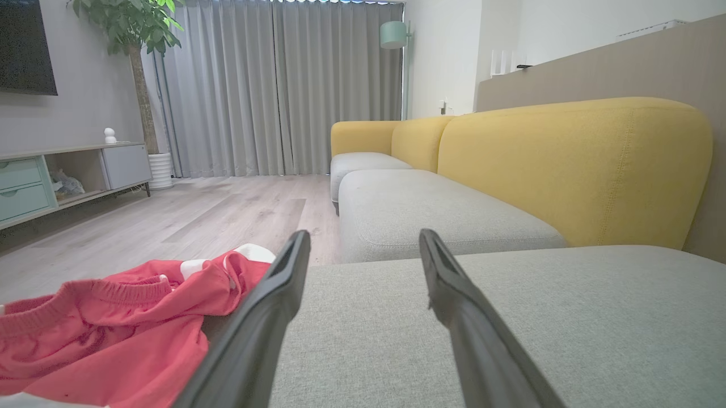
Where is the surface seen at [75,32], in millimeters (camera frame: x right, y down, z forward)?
(-2296, -1478, 2041)

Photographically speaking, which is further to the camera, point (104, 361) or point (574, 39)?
point (574, 39)

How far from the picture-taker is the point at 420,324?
12.00 inches

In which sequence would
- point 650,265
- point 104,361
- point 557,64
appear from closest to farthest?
point 104,361 → point 650,265 → point 557,64

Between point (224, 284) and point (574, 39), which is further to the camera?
point (574, 39)

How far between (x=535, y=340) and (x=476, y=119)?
125.0cm

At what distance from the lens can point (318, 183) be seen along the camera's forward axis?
306.9cm

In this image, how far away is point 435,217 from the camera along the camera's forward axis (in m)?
0.749

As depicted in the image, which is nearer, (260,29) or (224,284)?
(224,284)

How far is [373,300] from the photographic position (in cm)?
35.3

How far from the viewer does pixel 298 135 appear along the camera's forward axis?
11.573 ft

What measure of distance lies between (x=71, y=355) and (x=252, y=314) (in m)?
0.249

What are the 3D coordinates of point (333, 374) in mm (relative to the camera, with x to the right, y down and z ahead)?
(-27, 141, 247)

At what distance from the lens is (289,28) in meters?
3.194

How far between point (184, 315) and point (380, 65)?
3775mm

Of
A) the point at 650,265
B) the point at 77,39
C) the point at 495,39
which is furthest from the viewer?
the point at 77,39

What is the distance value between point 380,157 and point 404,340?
6.997 ft

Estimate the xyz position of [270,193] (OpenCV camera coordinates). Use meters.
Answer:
(-0.875, -0.225, 2.635)

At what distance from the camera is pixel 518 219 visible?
30.12 inches

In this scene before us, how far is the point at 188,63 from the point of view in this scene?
3143 millimetres

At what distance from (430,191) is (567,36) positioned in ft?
3.989

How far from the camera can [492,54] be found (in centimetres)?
172.9

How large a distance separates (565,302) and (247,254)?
1.336ft
